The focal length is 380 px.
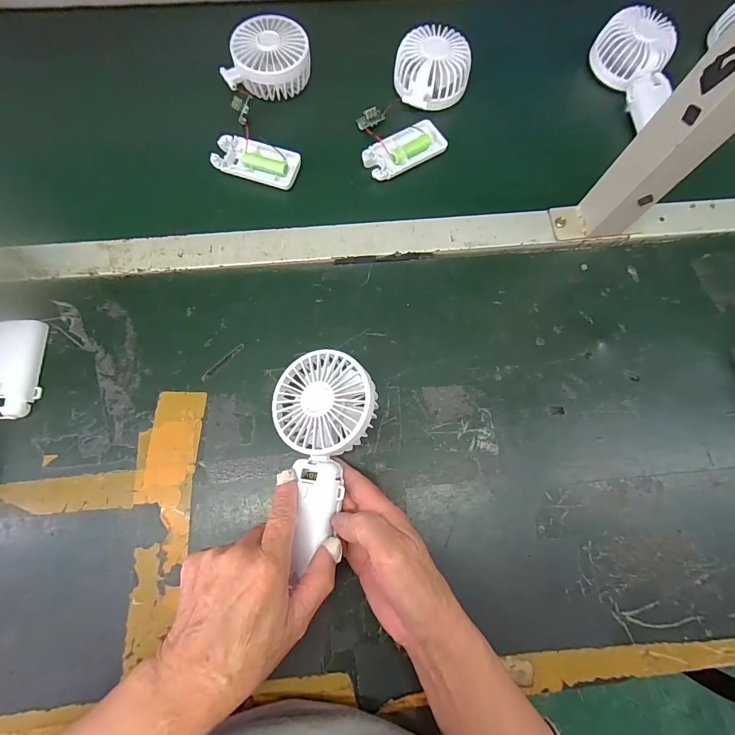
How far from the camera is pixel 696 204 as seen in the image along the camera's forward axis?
1.380 ft

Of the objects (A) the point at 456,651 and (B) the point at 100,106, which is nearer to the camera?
(A) the point at 456,651

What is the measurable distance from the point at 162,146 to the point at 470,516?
25.69 inches

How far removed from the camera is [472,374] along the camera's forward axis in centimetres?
37.3

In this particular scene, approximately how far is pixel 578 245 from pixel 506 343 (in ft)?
0.475

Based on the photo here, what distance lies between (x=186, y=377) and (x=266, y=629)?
9.21 inches

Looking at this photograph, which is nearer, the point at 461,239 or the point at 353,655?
the point at 353,655

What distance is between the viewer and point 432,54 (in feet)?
1.379

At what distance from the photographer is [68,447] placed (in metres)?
0.342

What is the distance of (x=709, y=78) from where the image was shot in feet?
0.853

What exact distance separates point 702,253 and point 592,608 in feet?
1.259

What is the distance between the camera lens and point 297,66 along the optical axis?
1.402ft

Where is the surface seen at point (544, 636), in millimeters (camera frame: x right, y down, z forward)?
(144, 219, 306)

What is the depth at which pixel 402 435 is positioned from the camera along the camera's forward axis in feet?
1.163

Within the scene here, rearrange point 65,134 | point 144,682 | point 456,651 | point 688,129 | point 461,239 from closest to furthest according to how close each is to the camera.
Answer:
point 144,682 < point 456,651 < point 688,129 < point 461,239 < point 65,134

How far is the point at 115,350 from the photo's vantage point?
1.208ft

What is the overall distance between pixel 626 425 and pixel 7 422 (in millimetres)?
574

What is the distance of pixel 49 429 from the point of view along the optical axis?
0.345 meters

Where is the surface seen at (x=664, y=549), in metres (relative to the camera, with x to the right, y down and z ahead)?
(0.260, 0.159, 0.329)

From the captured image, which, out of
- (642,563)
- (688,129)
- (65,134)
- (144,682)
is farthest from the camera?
(65,134)

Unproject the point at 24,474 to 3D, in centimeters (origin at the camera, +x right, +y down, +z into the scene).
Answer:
(-30.4, 9.4, 33.2)

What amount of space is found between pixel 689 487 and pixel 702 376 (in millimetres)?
112

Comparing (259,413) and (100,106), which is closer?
(259,413)
